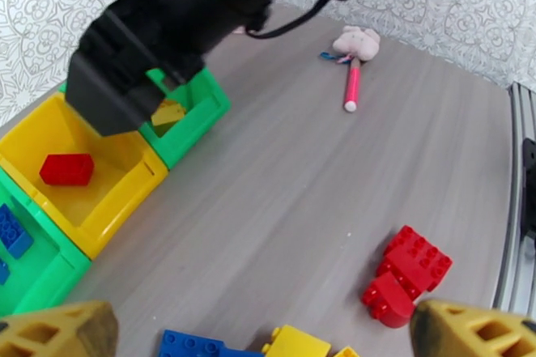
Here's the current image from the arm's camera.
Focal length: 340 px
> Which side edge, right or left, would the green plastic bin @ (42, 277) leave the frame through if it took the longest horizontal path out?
right
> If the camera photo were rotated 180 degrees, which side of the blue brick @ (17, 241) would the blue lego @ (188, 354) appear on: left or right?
left
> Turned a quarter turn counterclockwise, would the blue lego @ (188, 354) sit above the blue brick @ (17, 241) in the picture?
yes
